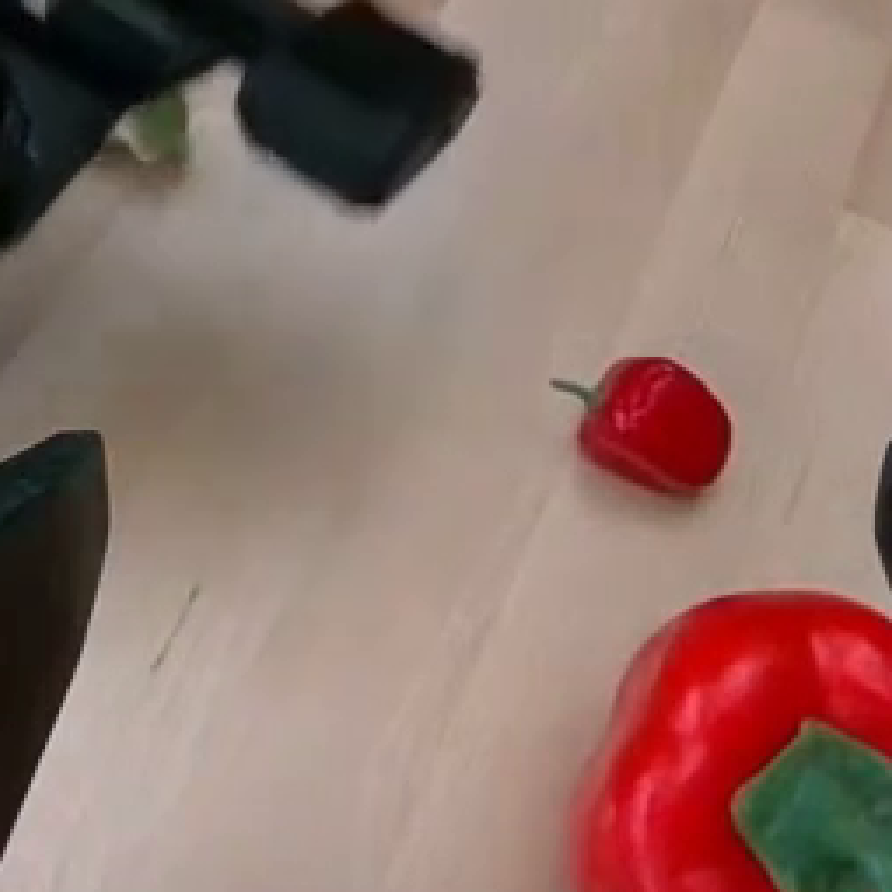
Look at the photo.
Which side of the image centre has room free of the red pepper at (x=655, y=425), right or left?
Left
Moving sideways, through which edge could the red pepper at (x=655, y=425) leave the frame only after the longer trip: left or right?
Left
